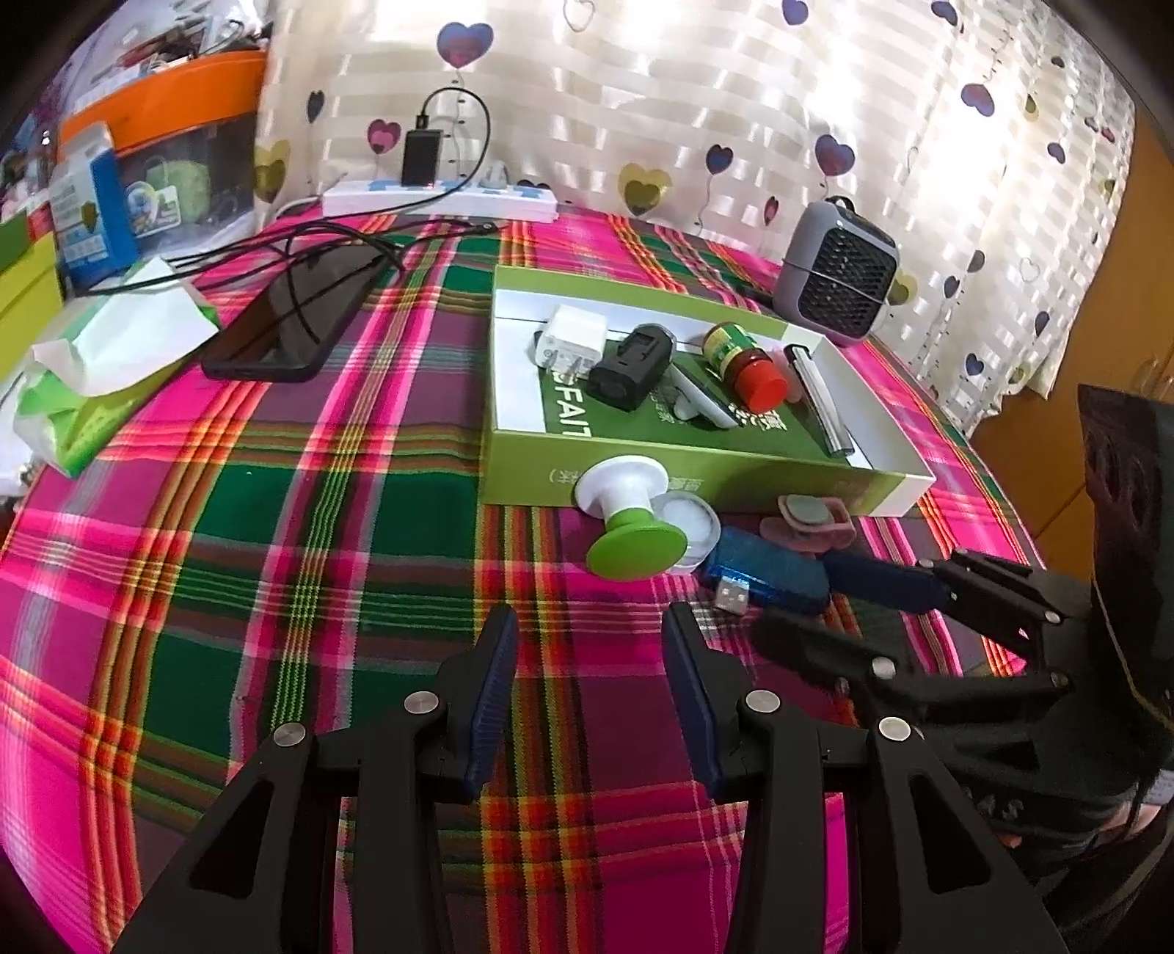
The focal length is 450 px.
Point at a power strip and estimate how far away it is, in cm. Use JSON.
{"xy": [450, 205], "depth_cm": 37.6}
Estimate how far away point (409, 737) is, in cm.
6.6
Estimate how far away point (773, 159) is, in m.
0.444
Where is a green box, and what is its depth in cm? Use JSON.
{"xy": [889, 494], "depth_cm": 20.1}
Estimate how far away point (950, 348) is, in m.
0.702
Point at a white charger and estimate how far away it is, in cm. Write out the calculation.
Position in the image: (567, 336)
Edge pixels: (539, 336), (602, 355)
Size in the image = sqrt((602 - 539)^2 + (355 - 336)^2) = 66 px
True size: about 3.2 cm
Depth = focal length * true size / size in the image = 450 * 3.2 / 66 = 21.8 cm
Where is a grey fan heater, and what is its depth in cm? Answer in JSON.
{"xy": [836, 271], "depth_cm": 32.7}
